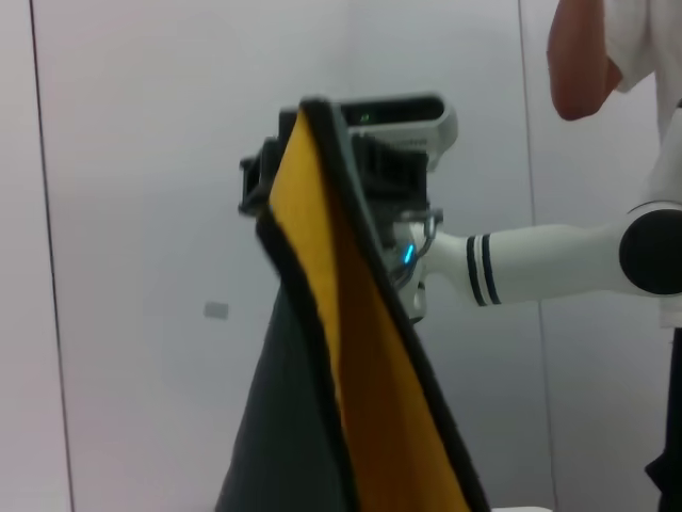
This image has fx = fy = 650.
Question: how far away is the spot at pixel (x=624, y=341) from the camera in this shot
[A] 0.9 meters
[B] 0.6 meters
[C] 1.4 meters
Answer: [C]

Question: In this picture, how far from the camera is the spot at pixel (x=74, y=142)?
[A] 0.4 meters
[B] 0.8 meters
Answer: [B]

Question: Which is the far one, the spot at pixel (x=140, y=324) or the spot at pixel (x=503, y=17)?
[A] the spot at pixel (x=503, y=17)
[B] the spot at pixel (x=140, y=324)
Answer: [A]

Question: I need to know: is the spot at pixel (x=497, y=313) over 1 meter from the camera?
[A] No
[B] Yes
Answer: [B]

